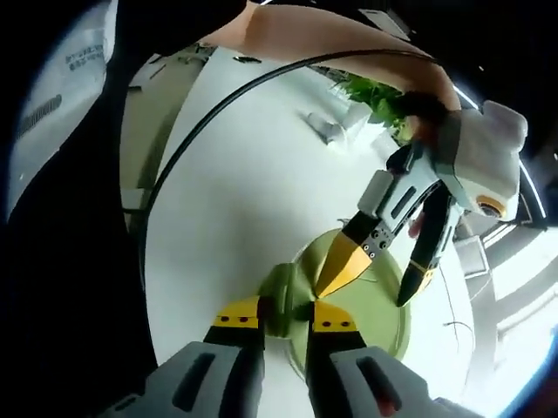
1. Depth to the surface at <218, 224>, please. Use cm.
approx. 20.6 centimeters
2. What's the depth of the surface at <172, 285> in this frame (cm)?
approx. 14.5 centimeters
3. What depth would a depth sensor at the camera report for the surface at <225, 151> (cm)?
approx. 27.0 centimeters
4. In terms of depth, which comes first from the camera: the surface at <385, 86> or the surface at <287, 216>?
the surface at <287, 216>
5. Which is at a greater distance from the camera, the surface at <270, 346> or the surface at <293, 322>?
the surface at <270, 346>
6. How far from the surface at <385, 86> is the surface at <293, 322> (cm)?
approx. 54.6 centimeters
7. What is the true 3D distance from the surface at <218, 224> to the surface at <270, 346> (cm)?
approx. 14.9 centimeters
